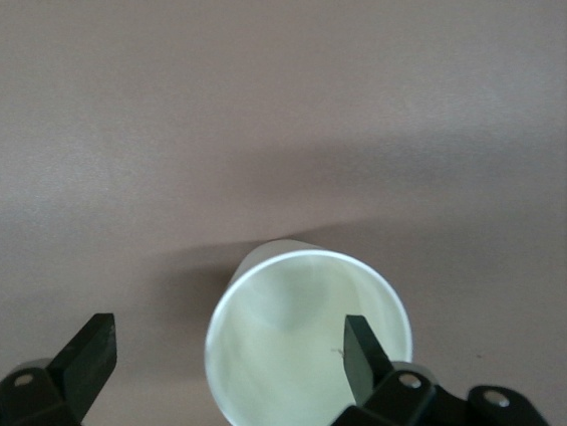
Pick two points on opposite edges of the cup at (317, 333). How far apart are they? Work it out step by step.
Real size ≈ 7.5 cm
Opposite edges: (207, 333), (410, 333)
Apparent size = 410 − 207 = 203 px
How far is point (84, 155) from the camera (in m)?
0.217
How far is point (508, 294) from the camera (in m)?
0.231
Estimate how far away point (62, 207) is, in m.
0.218
